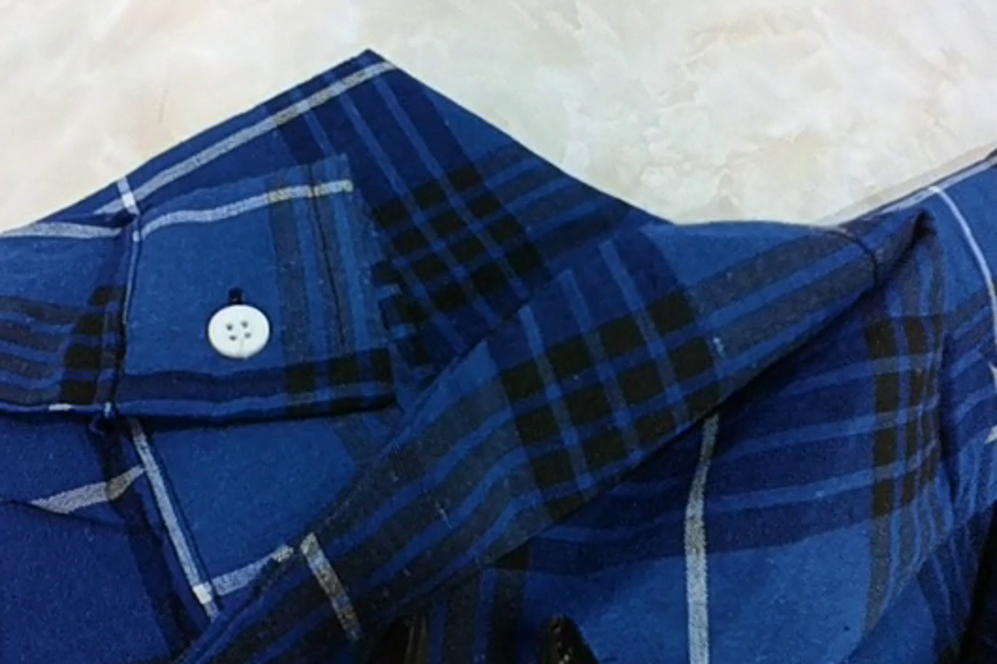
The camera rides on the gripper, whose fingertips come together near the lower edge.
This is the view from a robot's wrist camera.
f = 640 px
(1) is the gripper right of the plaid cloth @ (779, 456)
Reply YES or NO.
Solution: NO
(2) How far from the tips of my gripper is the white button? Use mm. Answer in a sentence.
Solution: It's 75 mm.
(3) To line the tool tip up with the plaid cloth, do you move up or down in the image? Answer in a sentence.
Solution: Move the hand up.
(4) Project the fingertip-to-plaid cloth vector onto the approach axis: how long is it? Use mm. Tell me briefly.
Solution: Estimated 24 mm.
